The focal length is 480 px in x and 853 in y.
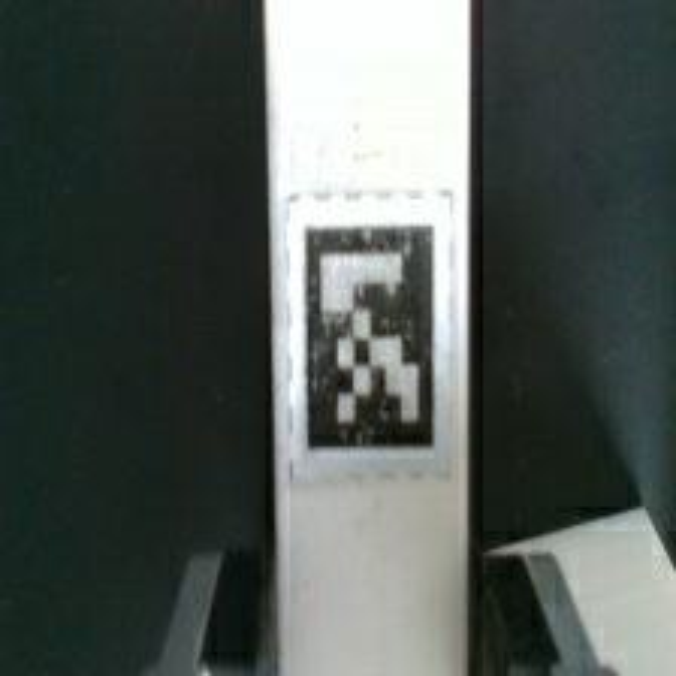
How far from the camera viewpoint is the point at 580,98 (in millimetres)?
135

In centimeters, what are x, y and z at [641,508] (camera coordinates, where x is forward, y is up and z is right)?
(16.1, -3.3, 10.1)

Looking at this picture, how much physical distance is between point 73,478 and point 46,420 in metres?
0.015

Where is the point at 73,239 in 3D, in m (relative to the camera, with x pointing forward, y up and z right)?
(0.153, 0.017, -0.086)

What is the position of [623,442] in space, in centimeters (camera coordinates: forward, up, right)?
(15.7, -2.0, 9.2)

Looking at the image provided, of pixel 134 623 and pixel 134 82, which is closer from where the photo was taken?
pixel 134 82

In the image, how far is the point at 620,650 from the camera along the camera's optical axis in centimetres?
13.7

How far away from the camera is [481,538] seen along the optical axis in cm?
16.7

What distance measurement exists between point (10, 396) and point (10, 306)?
2.0 centimetres

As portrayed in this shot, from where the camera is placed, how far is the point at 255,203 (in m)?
0.147

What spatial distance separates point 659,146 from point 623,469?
0.196 ft

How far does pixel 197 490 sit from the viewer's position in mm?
171

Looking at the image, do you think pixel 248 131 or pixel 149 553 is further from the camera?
pixel 149 553

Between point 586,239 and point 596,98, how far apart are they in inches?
0.92

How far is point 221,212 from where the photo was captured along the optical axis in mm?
149

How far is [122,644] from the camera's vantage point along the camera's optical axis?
19.0 cm

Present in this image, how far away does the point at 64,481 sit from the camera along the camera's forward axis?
6.85 inches

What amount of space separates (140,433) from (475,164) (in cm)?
12.3

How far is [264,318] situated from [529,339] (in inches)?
3.35

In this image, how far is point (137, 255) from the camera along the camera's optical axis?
15.3cm

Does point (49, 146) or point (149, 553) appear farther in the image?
point (149, 553)
